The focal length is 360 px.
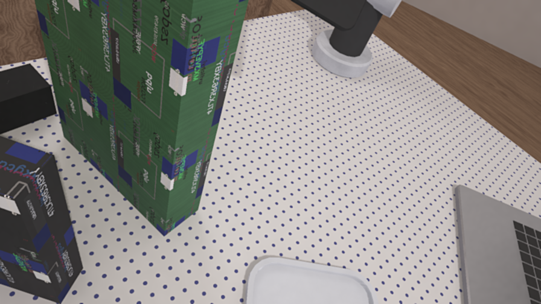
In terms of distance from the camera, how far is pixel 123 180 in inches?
16.10

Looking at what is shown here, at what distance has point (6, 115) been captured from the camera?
1.413 feet

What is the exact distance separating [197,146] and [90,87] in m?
0.118

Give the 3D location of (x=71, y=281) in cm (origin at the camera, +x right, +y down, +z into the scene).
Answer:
(-19.2, 12.5, 35.1)

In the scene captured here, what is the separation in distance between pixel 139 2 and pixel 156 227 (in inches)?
10.24

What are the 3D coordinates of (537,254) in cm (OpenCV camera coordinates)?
(39.8, 15.3, 54.2)

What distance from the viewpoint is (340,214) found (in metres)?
0.506

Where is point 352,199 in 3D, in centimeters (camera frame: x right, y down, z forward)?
(12.0, 6.9, 53.0)

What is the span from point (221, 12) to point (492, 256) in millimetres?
507

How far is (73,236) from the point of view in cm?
31.6

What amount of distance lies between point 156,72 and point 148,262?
0.736 ft

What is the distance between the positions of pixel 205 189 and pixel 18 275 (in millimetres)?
216

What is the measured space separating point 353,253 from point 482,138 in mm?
437

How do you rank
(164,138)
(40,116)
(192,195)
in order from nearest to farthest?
1. (164,138)
2. (192,195)
3. (40,116)

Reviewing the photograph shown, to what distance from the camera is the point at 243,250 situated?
1.416ft

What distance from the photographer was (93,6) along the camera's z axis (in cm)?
27.4

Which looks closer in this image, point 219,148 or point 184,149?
point 184,149

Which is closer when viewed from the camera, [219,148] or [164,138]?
[164,138]

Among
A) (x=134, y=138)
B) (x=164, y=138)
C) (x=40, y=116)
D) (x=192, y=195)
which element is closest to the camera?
(x=164, y=138)

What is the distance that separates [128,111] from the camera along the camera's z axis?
0.320 metres

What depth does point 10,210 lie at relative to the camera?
0.223 m

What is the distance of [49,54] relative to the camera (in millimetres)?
367

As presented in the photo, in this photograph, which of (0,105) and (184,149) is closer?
(184,149)
